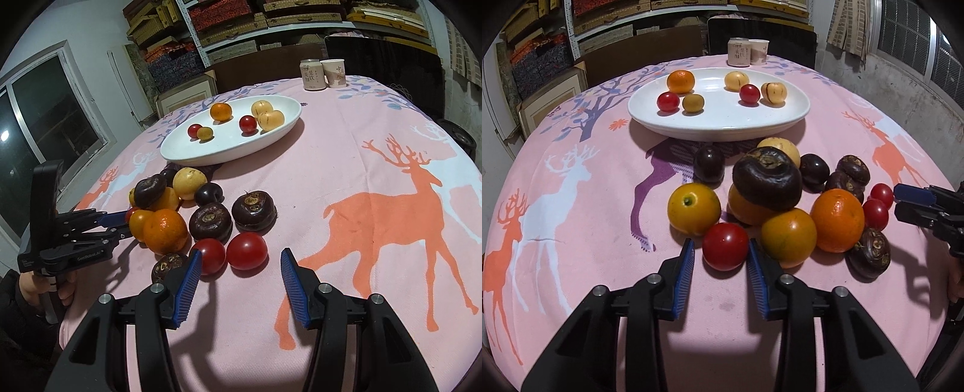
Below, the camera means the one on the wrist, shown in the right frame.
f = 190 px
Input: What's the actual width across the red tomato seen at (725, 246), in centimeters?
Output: Roughly 2.9 cm
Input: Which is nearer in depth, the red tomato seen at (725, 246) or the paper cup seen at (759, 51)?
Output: The red tomato
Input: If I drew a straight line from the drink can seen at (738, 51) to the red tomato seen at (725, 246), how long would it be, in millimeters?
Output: Roughly 520 mm
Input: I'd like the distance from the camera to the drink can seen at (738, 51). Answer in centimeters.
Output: Roughly 39.0 cm
